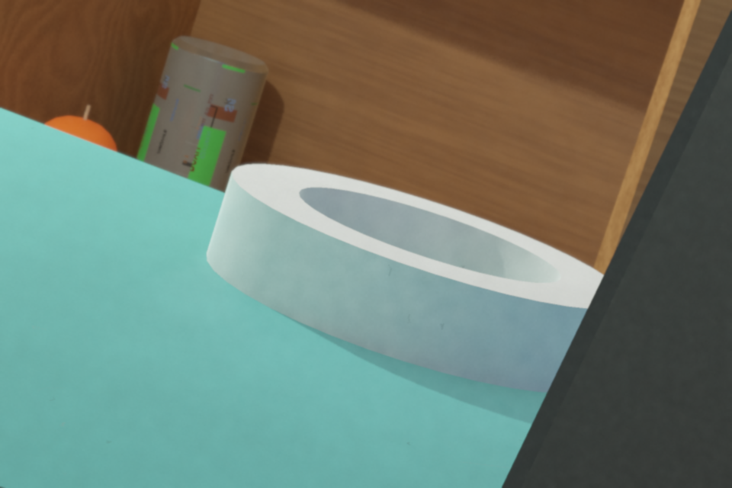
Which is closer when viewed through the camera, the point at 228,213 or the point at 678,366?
the point at 678,366

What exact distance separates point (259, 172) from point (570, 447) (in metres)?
0.309

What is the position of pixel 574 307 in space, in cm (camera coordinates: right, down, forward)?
(5.4, 1.7, 65.6)

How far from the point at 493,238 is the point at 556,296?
6.9 cm

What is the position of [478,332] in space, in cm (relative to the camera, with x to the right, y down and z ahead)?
(2.9, 2.3, 64.4)

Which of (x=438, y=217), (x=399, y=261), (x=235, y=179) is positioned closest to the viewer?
(x=399, y=261)

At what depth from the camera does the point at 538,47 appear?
183.1 centimetres

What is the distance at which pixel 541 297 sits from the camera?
65.4 centimetres

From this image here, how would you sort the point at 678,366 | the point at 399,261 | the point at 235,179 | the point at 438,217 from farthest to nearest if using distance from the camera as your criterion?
the point at 438,217
the point at 235,179
the point at 399,261
the point at 678,366

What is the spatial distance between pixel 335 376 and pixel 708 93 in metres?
0.211

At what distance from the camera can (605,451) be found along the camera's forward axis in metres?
0.394

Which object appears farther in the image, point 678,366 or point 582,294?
point 582,294

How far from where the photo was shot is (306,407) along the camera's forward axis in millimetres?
567

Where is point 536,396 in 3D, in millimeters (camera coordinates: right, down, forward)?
(44, 40, 652)

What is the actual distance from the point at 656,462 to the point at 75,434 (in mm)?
152

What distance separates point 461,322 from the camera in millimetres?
642

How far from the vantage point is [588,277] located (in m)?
0.708

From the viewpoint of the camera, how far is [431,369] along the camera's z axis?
64.4 centimetres

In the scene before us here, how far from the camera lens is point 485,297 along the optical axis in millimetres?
642

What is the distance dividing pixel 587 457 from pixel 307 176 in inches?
13.14

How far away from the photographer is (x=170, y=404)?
1.749 feet

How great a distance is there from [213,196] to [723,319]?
424 mm
